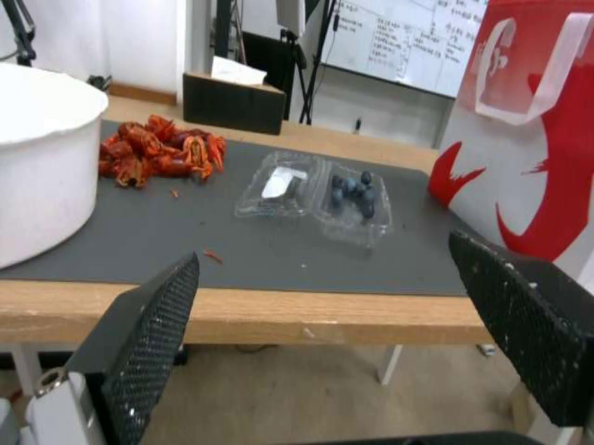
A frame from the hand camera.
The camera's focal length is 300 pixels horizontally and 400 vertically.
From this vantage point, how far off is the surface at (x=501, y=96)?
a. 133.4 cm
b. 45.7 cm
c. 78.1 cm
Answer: b
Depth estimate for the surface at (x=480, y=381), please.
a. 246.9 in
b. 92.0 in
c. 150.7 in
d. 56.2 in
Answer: d
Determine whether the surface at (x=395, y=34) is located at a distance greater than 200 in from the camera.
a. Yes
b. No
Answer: b
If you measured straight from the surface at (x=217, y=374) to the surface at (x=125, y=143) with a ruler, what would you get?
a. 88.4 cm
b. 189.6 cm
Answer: a
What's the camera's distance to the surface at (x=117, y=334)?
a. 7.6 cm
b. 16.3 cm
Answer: a
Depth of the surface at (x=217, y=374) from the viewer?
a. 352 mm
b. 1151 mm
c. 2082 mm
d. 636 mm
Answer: b
